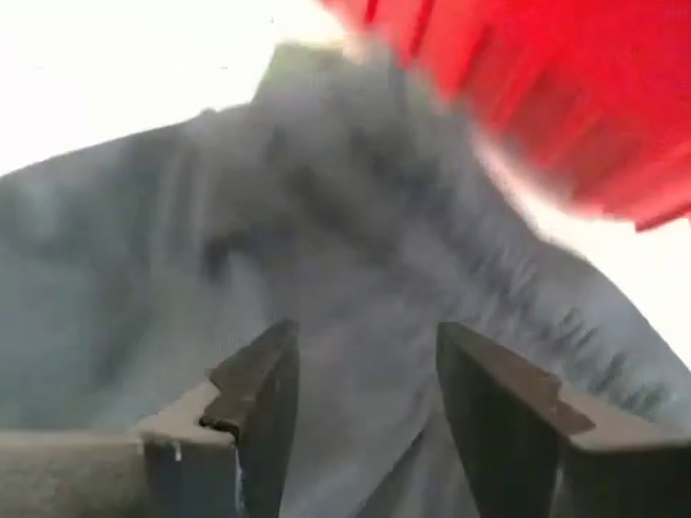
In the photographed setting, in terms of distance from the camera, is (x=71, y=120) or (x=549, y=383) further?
(x=71, y=120)

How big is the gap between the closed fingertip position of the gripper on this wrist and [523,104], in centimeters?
18.2

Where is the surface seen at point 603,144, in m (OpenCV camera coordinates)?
(0.120, -0.053, 0.223)

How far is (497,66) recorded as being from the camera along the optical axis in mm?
232

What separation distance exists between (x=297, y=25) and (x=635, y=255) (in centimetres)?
24.0

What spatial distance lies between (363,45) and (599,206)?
16.5 cm

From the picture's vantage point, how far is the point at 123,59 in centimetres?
26.9

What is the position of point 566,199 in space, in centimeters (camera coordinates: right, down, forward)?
(12.5, -3.4, 27.0)

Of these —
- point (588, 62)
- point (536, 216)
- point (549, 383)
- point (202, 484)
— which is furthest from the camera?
point (536, 216)

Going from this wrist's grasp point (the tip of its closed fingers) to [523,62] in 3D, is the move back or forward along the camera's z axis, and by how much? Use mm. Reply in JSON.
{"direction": "forward", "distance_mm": 109}

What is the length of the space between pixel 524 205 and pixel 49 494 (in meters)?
0.269

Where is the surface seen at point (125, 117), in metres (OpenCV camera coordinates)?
(-0.125, -0.081, 0.258)

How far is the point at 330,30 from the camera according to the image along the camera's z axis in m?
0.288

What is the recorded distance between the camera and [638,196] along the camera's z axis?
0.236 meters

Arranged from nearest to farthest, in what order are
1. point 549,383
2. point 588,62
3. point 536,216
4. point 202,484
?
point 202,484 < point 549,383 < point 588,62 < point 536,216

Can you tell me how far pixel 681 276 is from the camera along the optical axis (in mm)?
266

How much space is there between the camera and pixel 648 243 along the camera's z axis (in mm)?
270

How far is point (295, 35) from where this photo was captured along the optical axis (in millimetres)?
284

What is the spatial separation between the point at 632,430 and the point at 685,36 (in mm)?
161

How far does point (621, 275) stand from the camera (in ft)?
0.861

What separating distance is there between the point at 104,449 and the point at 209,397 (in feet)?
0.110

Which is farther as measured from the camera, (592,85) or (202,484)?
(592,85)

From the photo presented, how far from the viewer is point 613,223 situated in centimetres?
26.9

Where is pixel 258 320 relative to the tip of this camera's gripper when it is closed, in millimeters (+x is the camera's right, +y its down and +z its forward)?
(-47, 11, 116)

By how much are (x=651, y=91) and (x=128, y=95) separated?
257mm

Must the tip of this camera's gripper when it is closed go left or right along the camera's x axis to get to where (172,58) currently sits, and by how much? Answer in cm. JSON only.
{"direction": "left", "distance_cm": 10.8}

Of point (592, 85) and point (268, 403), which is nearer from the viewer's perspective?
point (268, 403)
